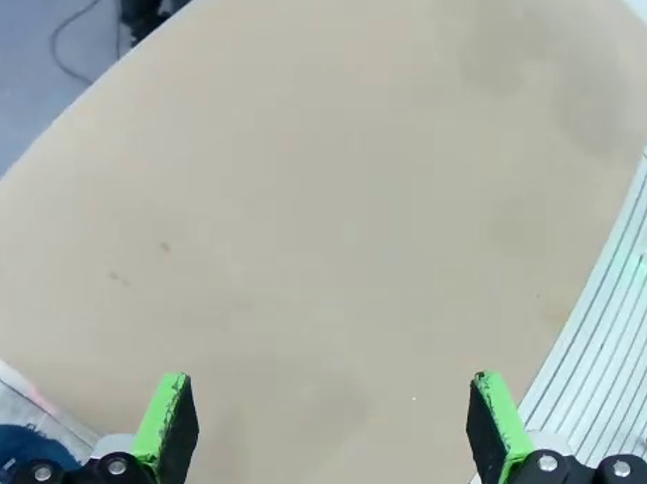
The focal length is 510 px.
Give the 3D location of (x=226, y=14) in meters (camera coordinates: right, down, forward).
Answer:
(-0.118, -0.271, 0.560)

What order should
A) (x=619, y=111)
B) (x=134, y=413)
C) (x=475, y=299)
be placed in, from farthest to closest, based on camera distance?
(x=619, y=111) > (x=475, y=299) > (x=134, y=413)

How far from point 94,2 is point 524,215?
160.4 centimetres

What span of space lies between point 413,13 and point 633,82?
38.9 centimetres

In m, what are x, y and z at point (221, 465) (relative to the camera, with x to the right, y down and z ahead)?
(-0.102, 0.219, 0.461)

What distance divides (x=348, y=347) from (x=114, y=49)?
55.48 inches

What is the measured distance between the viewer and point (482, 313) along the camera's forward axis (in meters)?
0.54

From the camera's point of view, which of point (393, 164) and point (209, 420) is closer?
point (209, 420)

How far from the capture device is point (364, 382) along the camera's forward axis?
1.650 feet

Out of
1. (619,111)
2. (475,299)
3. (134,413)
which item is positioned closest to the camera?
(134,413)

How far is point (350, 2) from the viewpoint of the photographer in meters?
0.60

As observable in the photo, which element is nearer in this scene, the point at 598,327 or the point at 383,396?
the point at 383,396

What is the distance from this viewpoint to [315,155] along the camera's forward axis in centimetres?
54.4

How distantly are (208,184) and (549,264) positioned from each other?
40.5 centimetres

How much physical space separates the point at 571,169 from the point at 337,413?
428 millimetres

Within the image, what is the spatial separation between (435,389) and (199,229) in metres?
0.30

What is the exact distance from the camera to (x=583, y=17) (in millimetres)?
686

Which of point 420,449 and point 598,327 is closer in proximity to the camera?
point 420,449

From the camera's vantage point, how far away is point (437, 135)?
577 millimetres

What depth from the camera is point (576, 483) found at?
0.285 feet

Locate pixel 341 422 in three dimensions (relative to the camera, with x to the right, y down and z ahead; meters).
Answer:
(0.017, 0.182, 0.490)

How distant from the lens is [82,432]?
441 mm

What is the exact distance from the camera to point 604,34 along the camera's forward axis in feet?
2.26
